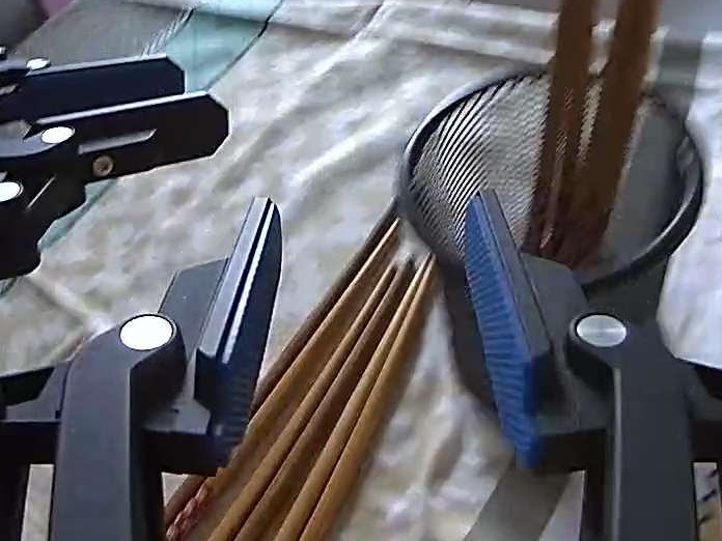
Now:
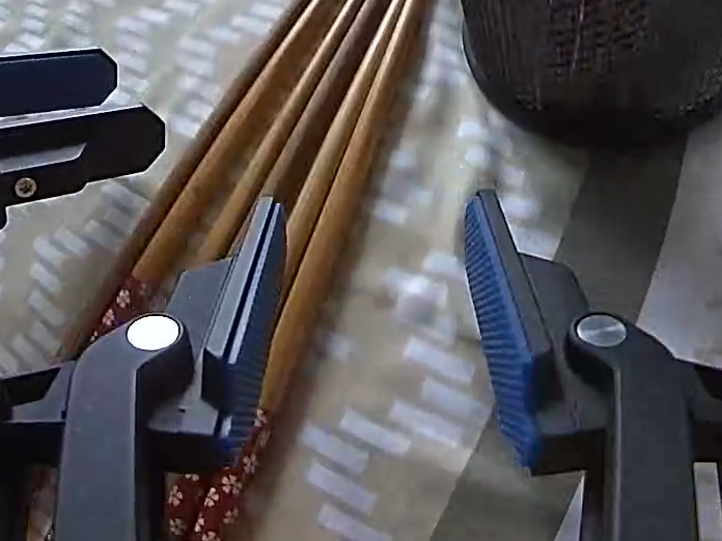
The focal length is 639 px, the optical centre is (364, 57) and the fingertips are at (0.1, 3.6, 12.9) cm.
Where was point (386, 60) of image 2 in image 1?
[393, 351]
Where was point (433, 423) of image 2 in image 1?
out of view
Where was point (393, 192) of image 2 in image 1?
[391, 442]
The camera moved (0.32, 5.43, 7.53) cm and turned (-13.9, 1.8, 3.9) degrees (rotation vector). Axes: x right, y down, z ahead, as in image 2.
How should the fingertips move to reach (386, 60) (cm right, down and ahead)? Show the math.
Match in image 1: (393, 351)
Lens distortion: too large to triangulate
Depth ≈ 17.5 cm
Right of the camera = (x - centre x) * depth / focal length = (386 - 364) * 17.5 / 639 = 0.6 cm
Down from the camera = (y - centre y) * depth / focal length = (60 - 57) * 17.5 / 639 = 0.1 cm
Offset = (right, down, depth) - fingertips = (0.6, 0.1, 17.5) - (0.1, 3.6, 12.9) = (0.5, -3.5, 4.6) cm
Is that point where the fingertips would close? no
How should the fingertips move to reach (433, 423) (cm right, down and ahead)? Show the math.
Match in image 1: out of view, so can't triangulate
Depth ≈ 11.4 cm
Right of the camera ≈ 1.4 cm
Down from the camera ≈ 7.4 cm
Offset = (right, down, depth) - fingertips = (1.4, 7.4, 11.4) - (0.1, 3.6, 12.9) = (1.3, 3.8, -1.5) cm
Is that point where the fingertips would close? no
